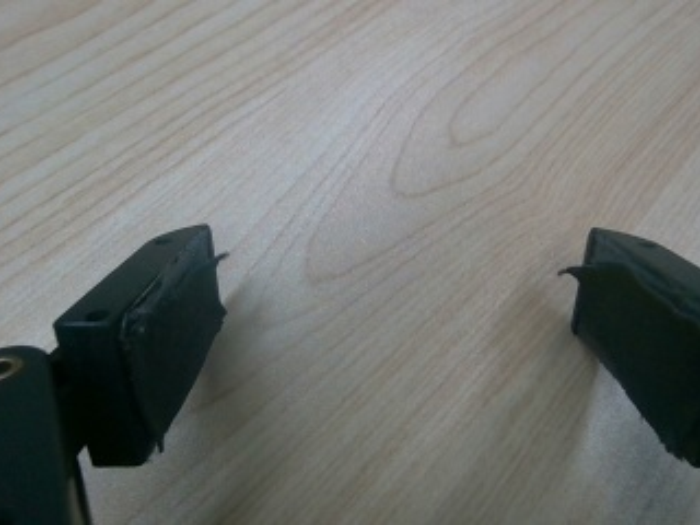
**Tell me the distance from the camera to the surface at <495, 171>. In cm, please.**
12 centimeters

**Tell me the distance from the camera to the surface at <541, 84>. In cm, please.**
13 centimeters

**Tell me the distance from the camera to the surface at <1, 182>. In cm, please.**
12 centimeters

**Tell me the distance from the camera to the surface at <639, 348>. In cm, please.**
8 centimeters

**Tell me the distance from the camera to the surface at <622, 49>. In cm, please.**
14 centimeters

